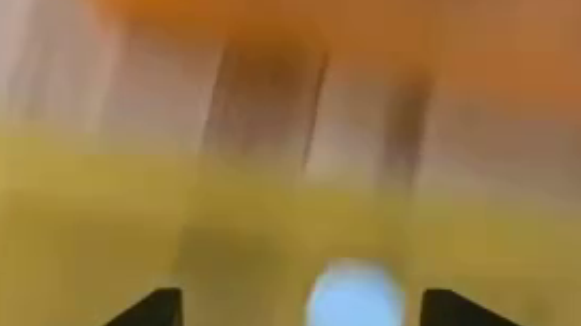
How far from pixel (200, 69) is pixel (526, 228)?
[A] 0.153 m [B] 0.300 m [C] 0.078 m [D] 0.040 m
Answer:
[A] 0.153 m
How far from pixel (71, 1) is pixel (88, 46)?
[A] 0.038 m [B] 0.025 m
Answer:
[B] 0.025 m
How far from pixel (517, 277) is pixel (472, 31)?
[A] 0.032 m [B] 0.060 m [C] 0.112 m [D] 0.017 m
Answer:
[C] 0.112 m
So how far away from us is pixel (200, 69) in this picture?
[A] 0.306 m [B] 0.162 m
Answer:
[A] 0.306 m
